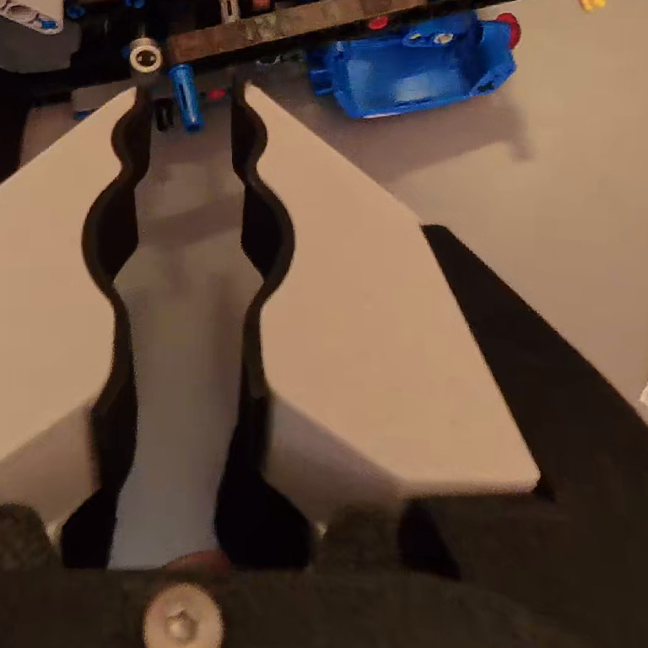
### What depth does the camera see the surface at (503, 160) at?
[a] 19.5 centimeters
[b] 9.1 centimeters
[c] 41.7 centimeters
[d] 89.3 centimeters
a

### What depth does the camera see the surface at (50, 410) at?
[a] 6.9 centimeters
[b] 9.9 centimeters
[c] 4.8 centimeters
a

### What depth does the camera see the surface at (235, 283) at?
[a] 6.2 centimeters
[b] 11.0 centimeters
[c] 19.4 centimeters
c

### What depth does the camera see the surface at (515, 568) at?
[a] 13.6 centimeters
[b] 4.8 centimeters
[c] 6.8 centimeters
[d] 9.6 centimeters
c

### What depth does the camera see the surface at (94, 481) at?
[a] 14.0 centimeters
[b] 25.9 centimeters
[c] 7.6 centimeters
c

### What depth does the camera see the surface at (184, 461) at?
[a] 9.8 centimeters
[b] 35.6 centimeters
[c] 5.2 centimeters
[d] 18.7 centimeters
d

